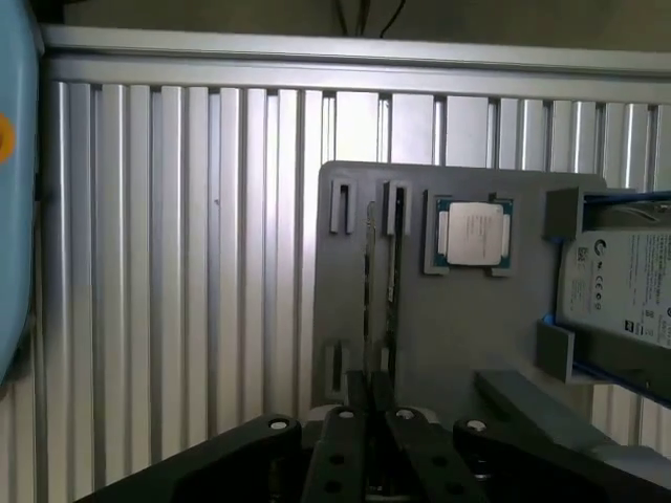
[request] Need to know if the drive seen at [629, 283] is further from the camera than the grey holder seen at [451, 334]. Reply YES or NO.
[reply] NO
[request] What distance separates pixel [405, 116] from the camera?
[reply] approx. 293mm
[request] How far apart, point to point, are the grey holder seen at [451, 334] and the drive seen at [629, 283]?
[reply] approx. 112mm
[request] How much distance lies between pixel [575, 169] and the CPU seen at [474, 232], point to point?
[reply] approx. 99mm
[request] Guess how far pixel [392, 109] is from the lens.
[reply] approx. 293mm
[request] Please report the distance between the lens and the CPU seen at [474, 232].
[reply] approx. 275mm
